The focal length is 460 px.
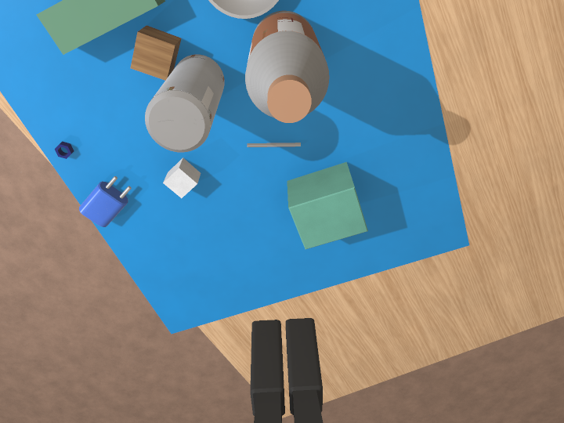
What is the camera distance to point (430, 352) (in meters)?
0.708

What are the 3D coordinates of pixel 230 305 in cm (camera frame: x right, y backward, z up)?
(-7.2, -65.2, -13.2)

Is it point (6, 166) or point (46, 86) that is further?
point (6, 166)

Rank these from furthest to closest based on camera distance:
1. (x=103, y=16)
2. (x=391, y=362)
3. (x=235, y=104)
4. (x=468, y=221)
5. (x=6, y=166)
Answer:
(x=6, y=166) > (x=391, y=362) > (x=468, y=221) > (x=235, y=104) > (x=103, y=16)

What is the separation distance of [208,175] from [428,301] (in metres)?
0.357

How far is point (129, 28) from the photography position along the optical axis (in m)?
0.461

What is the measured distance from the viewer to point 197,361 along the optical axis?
182.0cm

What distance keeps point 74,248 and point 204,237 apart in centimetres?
111.4

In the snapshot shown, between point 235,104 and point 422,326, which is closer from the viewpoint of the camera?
point 235,104

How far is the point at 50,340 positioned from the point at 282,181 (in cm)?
157.4

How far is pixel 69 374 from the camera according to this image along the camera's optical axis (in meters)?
1.847

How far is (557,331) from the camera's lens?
1765 mm

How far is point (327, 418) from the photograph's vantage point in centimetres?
201.9

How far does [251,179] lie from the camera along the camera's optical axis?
1.805ft

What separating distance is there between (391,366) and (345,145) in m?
0.386

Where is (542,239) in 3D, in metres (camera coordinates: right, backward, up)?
(0.340, -0.602, -0.036)

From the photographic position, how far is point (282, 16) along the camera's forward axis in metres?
0.421
